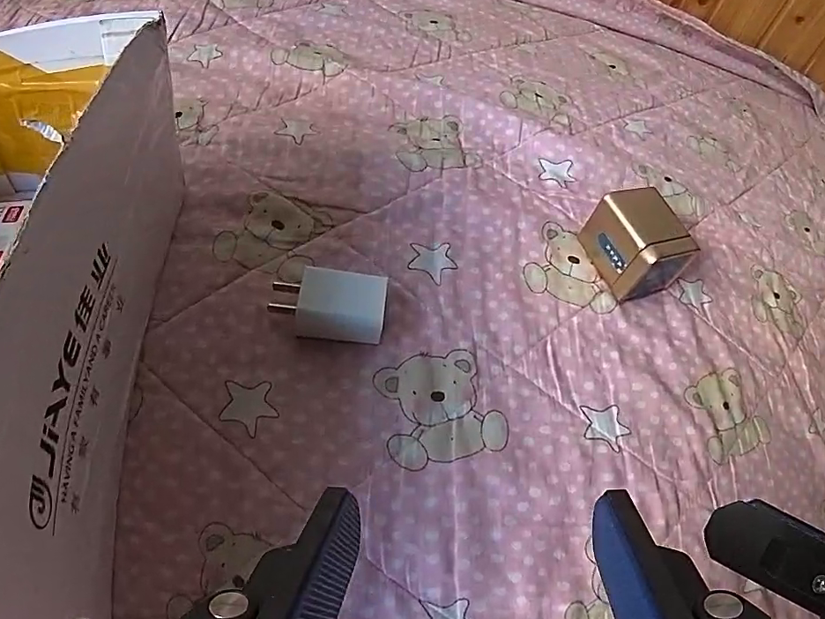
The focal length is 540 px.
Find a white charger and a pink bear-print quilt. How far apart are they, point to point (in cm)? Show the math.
White charger: pixel (340, 305), depth ≈ 24.8 cm
Pink bear-print quilt: pixel (419, 106), depth ≈ 34.7 cm
Difference across the image ≈ 15.3 cm
Depth difference = 34.7 - 24.8 = 9.9 cm
Distance = √(difference across the image² + depth difference²) = √(15.3² + 9.9²) = 18.2 cm
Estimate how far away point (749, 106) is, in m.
0.53
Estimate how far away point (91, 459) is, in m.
0.17
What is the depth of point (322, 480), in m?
0.23
